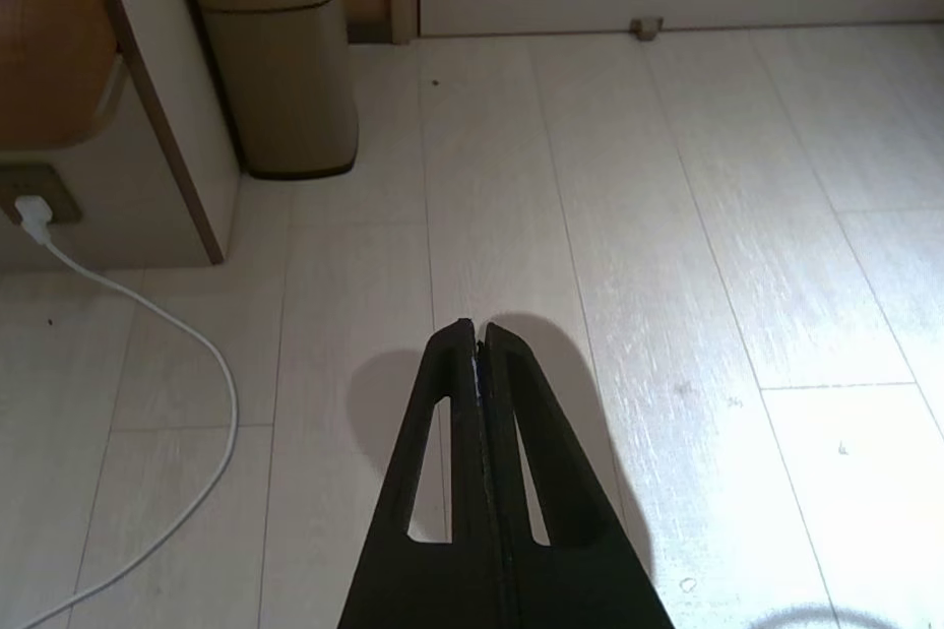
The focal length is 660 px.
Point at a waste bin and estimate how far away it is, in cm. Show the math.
Pixel: (278, 42)
Edge pixels: (226, 92), (350, 77)
Size in the image = √((350 − 226)² + (92 − 77)²) = 125 px
True size ≈ 16.4 cm
Depth = focal length × true size ÷ size in the image = 660 × 16.4 ÷ 125 = 86.6 cm
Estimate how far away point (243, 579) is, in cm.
69.6
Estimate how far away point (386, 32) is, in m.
1.12
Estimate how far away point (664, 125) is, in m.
1.04
